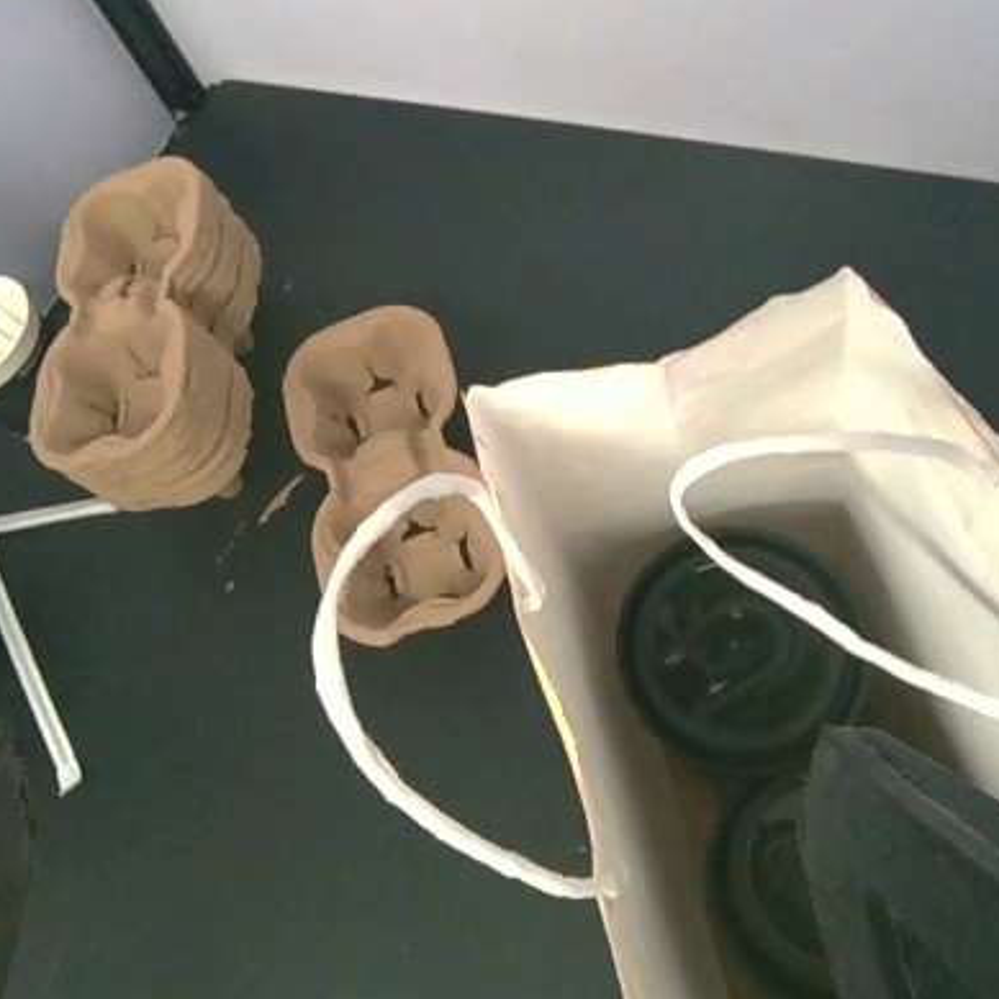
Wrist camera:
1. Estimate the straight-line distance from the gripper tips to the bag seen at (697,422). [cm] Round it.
24 cm
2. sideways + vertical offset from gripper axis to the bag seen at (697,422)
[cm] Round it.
right: 9 cm / down: 6 cm
